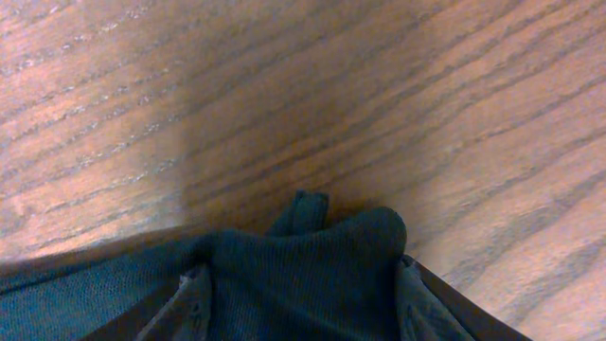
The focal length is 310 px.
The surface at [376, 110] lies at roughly 9.3 centimetres from the camera.
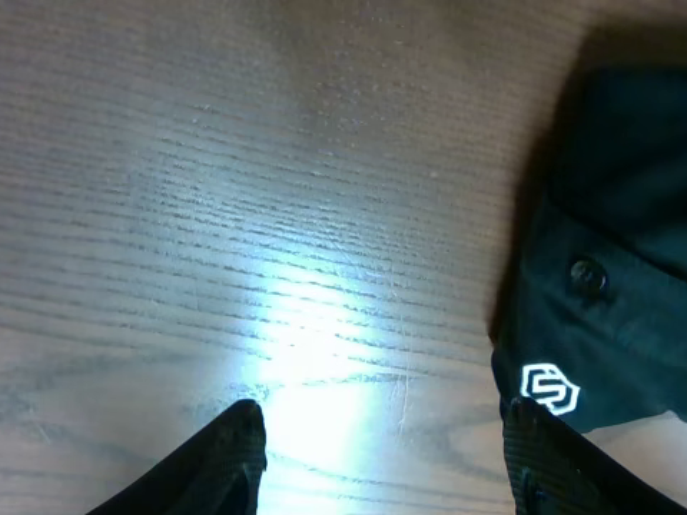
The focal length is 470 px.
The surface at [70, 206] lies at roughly 17.7 centimetres from the camera.
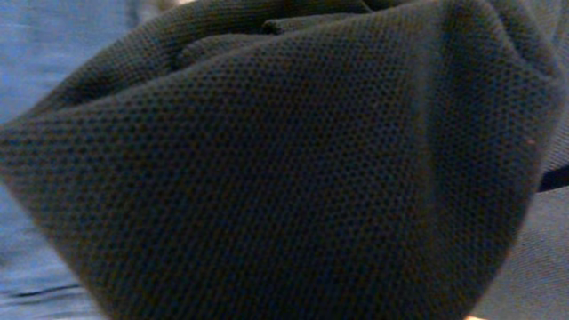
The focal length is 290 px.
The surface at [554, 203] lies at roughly 14.9 centimetres from the camera.
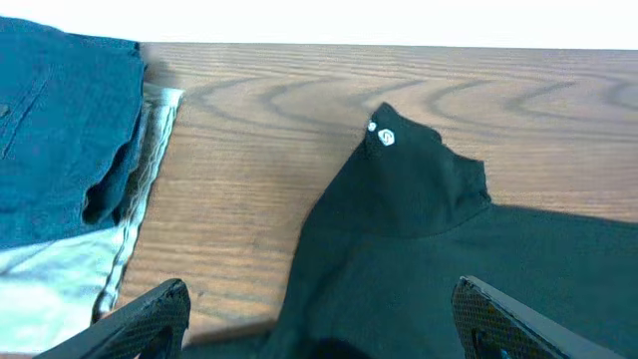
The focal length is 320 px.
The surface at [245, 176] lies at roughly 34.6 centimetres from the camera.
